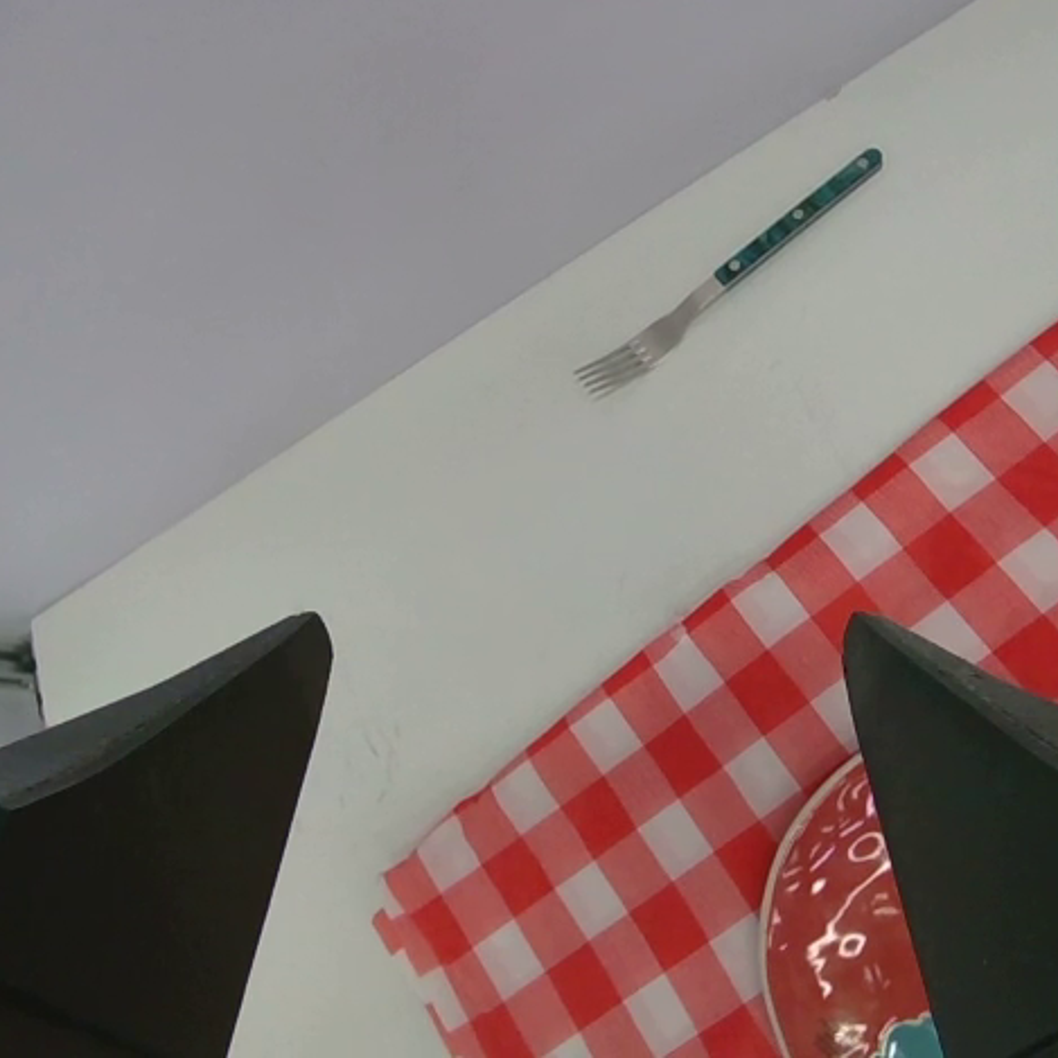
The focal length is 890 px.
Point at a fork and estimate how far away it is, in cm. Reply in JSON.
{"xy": [603, 375], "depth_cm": 54.6}
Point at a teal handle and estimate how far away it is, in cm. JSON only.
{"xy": [829, 195], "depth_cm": 51.4}
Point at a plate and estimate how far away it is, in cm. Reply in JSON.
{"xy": [840, 962], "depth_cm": 40.8}
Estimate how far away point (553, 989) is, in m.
0.464
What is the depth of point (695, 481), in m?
0.507
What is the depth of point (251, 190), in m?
0.437
